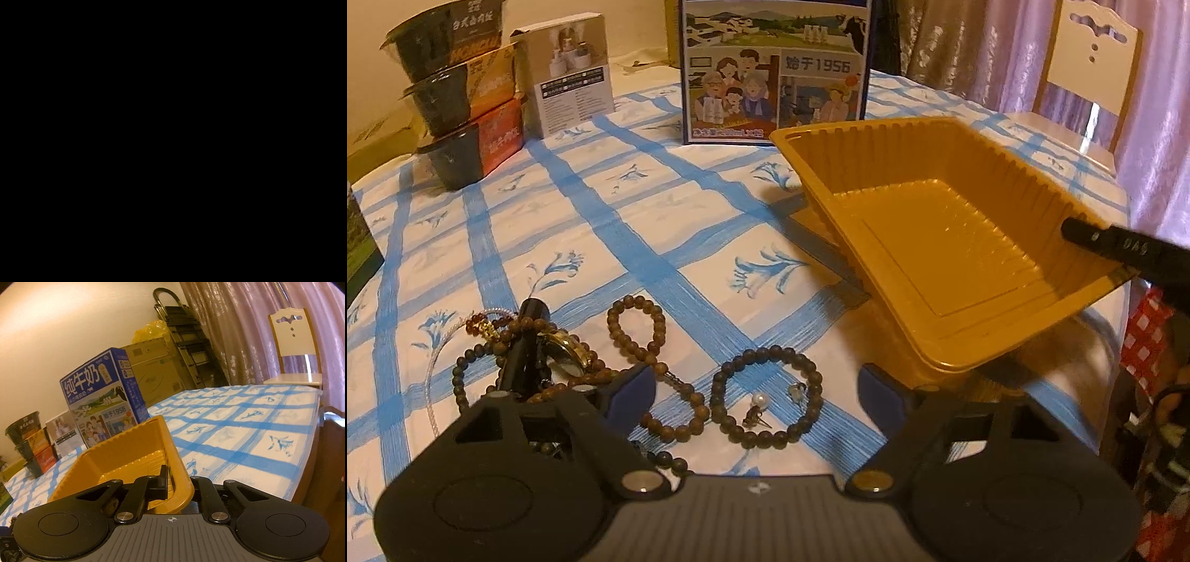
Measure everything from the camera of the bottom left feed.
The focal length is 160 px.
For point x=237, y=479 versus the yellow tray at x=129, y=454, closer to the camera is point x=237, y=479.
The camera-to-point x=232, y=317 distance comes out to 120.4 cm.
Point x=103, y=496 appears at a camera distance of 7.0 cm.
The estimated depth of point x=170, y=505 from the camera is 8.4 cm.
